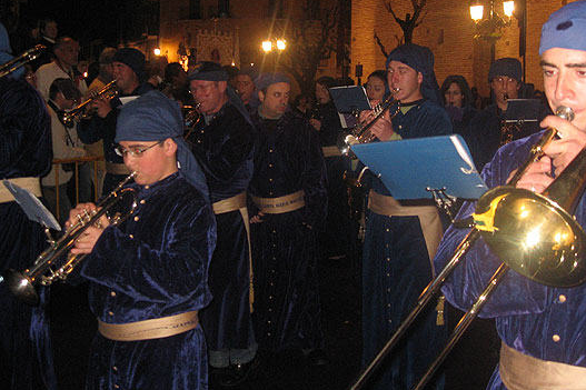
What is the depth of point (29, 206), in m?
3.455
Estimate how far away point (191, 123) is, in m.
6.414
